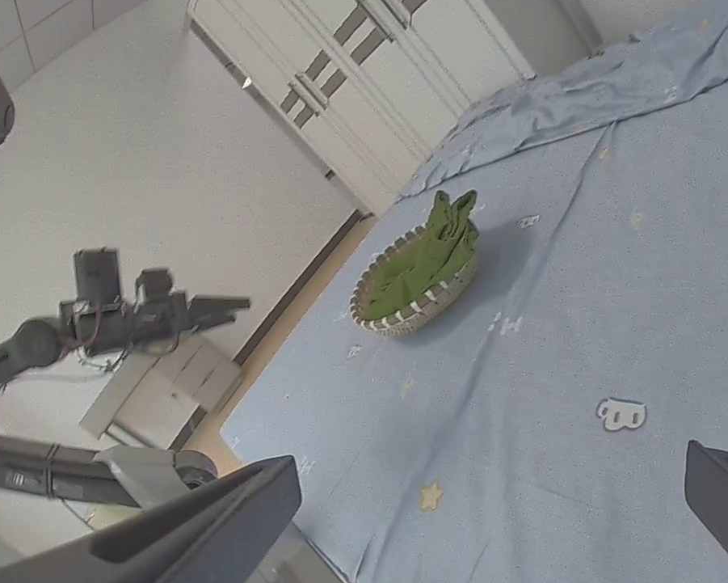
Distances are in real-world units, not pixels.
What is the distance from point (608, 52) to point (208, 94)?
3420 millimetres

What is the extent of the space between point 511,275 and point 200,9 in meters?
2.567

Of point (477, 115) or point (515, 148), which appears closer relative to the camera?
point (515, 148)

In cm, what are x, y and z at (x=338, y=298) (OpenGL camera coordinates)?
(-7.1, -2.0, -119.3)

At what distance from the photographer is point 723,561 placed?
0.604 feet

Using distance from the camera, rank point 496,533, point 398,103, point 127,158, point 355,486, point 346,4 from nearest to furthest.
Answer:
1. point 496,533
2. point 355,486
3. point 346,4
4. point 398,103
5. point 127,158

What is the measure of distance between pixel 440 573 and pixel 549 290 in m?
0.368

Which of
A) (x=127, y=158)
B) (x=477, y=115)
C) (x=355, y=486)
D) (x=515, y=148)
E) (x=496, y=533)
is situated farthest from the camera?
(x=127, y=158)

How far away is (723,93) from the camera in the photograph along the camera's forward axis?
475 millimetres

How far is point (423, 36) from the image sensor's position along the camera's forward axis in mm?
1468

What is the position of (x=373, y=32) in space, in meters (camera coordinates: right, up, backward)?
(-0.006, 1.084, -1.603)

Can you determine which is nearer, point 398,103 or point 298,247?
point 398,103

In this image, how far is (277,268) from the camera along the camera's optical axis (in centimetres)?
369.9

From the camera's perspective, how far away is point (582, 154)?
2.345 feet

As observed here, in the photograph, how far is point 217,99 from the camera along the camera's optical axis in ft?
11.487

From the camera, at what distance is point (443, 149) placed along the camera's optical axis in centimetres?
137.4

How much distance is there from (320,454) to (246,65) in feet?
7.889

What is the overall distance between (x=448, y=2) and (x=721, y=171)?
4.164 feet

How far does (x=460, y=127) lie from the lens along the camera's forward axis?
139.8cm

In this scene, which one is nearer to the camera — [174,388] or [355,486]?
[355,486]

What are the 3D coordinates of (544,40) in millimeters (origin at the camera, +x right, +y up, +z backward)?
(648, 969, -1328)

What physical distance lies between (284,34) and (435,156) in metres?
1.197

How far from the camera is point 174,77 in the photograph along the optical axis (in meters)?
3.353
